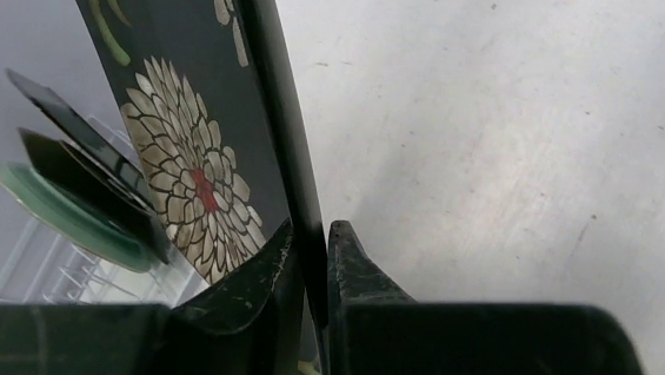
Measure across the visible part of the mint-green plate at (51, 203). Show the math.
Actual span: about 3.6 cm
Edge pixels: (60, 232), (82, 201)
Apparent span = sqrt((82 - 60)^2 + (232 - 201)^2) = 38 px
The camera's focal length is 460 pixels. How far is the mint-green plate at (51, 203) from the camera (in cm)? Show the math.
Distance = focal length * actual span / apparent span = 460 * 3.6 / 38 = 43.6 cm
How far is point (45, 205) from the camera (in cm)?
43.3
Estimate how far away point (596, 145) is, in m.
0.299
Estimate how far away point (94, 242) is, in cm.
44.8
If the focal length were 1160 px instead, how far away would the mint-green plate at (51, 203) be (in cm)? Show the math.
Distance = focal length * actual span / apparent span = 1160 * 3.6 / 38 = 109.9 cm
